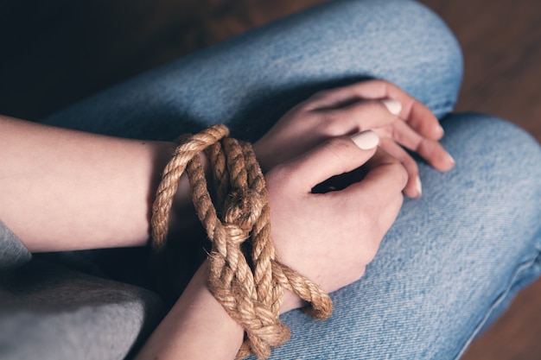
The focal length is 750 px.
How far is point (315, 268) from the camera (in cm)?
62.3
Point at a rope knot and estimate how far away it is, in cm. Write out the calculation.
Position in the image: (243, 208)
Edges: (236, 224), (251, 189)
Size in the image = sqrt((251 - 236)**2 + (224 - 189)**2) = 38 px
Actual size ~ 3.0 cm
Distance from the camera = focal length * actual size / size in the image = 750 * 3.0 / 38 = 59.2 cm
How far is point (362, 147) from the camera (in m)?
0.664
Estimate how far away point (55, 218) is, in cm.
60.6
